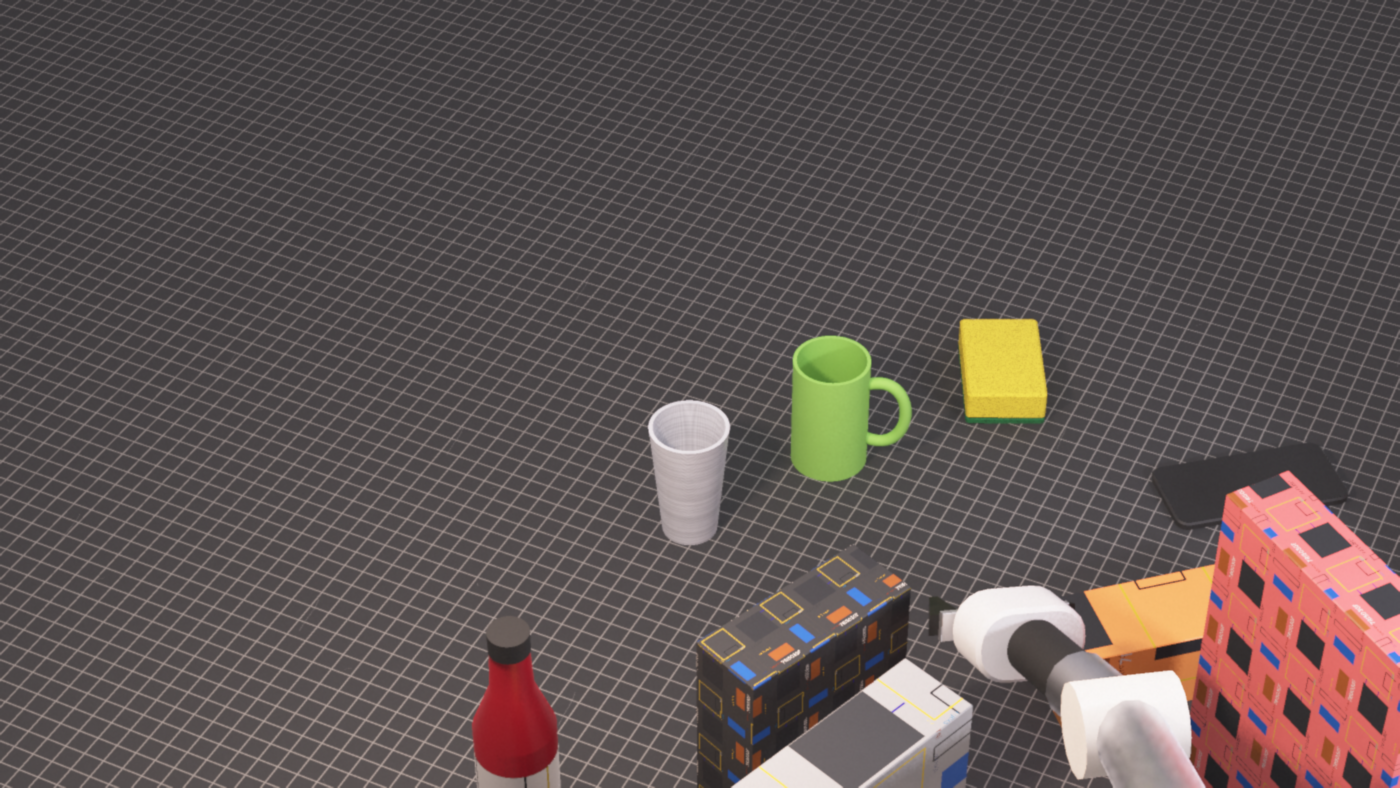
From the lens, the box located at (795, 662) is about 1.86 m away.
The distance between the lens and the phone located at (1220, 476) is 2.29 m.
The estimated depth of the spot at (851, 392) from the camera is 2.24 m.
